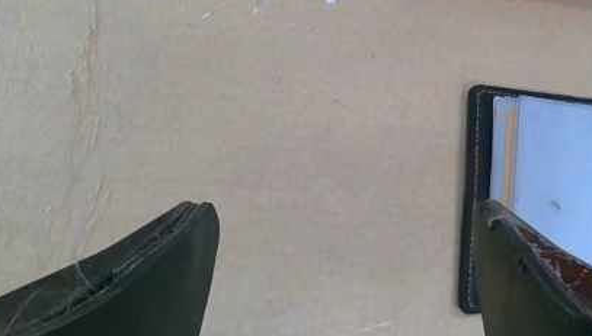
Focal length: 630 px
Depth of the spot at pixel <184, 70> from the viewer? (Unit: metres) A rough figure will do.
Approx. 0.25 metres
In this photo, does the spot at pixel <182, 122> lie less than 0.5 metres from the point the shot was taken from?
Yes
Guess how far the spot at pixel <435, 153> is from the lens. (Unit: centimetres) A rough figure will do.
Approx. 28 centimetres
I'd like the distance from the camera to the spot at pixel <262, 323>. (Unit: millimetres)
Approx. 259 millimetres
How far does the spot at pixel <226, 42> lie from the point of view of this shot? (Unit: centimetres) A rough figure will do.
Approx. 25 centimetres
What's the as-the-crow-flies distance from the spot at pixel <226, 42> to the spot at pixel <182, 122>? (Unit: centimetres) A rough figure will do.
Approx. 4 centimetres
